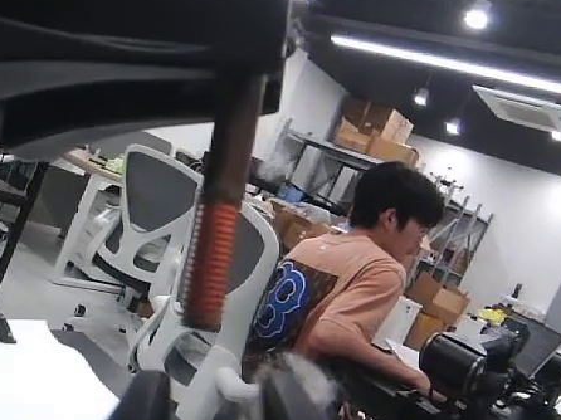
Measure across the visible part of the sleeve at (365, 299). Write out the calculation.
Actual size ≈ 12.0 cm
Edge pixels: (347, 287), (387, 313)
Size in the image = √((387 - 347)² + (313 - 287)²) = 48 px
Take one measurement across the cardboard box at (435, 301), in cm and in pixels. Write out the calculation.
Actual size ≈ 34.2 cm
Edge pixels: (428, 314), (444, 287)
Size in the image = √((444 - 428)² + (314 - 287)²) = 31 px
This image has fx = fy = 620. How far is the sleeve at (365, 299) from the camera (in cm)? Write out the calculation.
Distance = focal length × actual size / size in the image = 620 × 12.0 / 48 = 155.0 cm
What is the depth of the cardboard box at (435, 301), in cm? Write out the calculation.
Distance = focal length × actual size / size in the image = 620 × 34.2 / 31 = 684.0 cm
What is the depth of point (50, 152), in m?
0.132
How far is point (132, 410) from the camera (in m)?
0.097
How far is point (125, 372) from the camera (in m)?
0.839
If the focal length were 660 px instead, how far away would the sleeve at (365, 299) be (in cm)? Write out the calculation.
Distance = focal length × actual size / size in the image = 660 × 12.0 / 48 = 165.0 cm
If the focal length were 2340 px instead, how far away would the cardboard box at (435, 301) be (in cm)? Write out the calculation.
Distance = focal length × actual size / size in the image = 2340 × 34.2 / 31 = 2581.5 cm
